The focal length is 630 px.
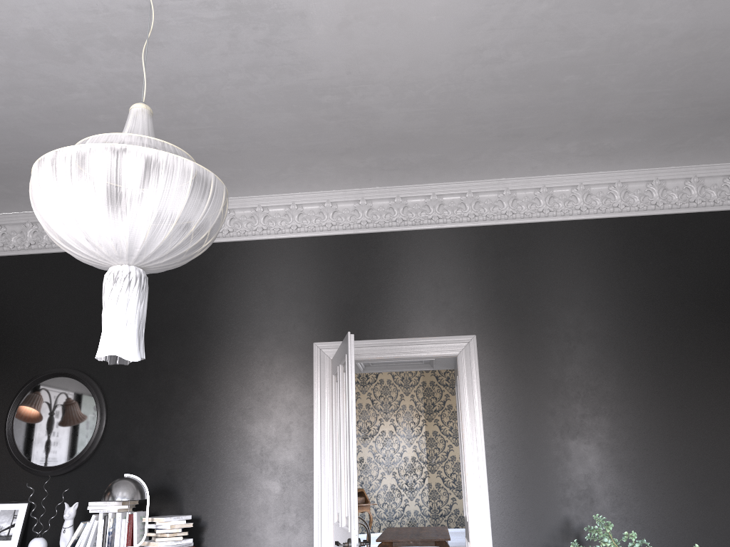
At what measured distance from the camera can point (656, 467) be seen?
491 centimetres

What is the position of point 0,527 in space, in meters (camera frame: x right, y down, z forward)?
(-3.02, 2.00, 5.24)

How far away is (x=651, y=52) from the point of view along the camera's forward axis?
3964 millimetres

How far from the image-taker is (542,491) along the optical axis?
4948mm

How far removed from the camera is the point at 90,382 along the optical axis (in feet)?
18.2

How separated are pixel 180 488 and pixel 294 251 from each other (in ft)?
7.38

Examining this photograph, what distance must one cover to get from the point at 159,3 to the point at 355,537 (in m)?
3.37

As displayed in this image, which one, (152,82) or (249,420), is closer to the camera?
(152,82)

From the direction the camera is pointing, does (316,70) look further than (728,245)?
No

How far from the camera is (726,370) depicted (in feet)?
16.6

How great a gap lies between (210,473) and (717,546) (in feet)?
13.0

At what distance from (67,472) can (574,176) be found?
5.07m

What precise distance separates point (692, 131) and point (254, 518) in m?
4.62

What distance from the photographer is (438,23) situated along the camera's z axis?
3.66 meters

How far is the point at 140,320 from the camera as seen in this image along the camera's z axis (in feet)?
8.23

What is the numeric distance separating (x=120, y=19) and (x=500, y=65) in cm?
231

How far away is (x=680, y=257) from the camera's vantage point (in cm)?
537

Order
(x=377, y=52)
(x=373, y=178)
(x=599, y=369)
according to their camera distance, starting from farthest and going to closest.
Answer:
(x=373, y=178), (x=599, y=369), (x=377, y=52)

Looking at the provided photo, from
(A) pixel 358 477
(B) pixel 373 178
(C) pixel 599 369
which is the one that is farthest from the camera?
(A) pixel 358 477

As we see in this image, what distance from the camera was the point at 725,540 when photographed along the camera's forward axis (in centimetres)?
472

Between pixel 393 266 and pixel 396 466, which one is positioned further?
pixel 396 466

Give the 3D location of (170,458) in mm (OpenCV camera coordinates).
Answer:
(-1644, 1453, 5328)

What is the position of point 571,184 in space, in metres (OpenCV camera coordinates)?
(1.82, -0.89, 5.57)
